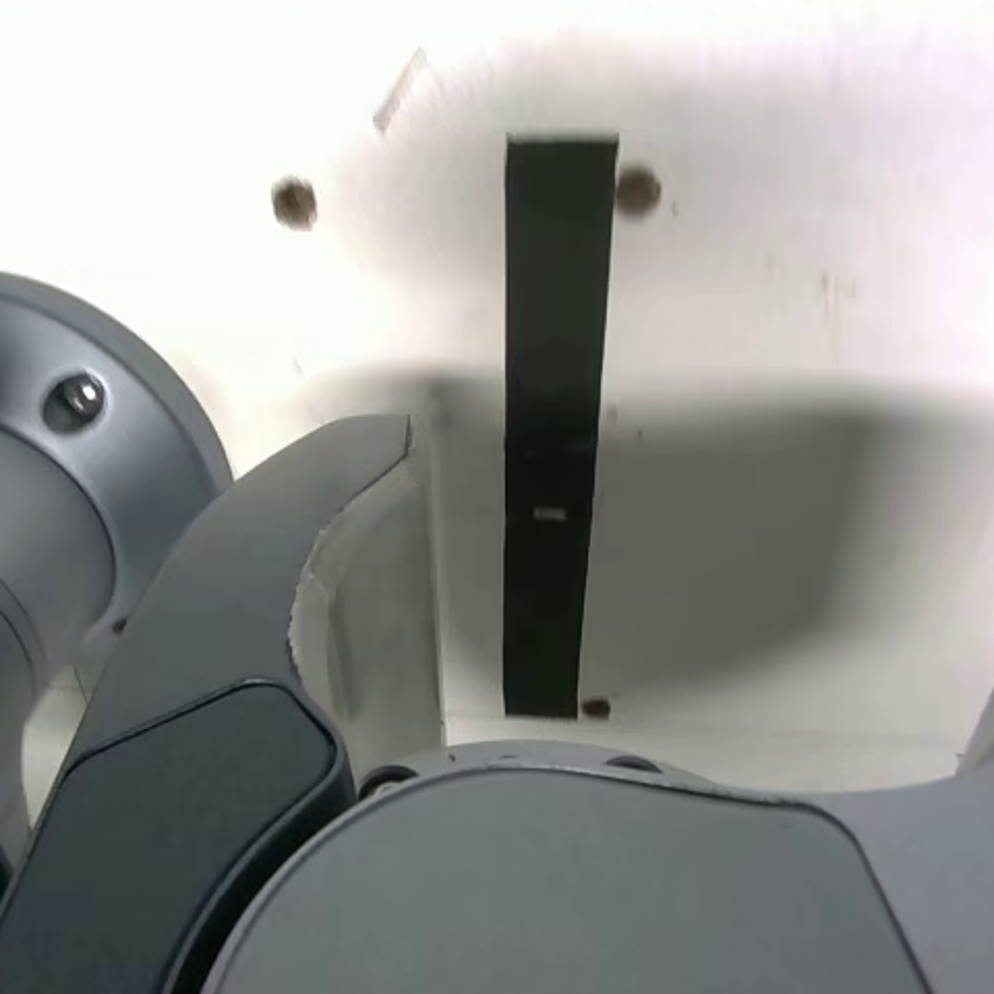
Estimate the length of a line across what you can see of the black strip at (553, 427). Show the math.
Real size ≈ 2.0 cm
Opposite edges: (506, 427), (598, 427)
Apparent size = 598 - 506 = 92 px
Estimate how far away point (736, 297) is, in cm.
15.6
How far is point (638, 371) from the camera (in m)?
0.166
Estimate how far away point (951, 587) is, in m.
0.187
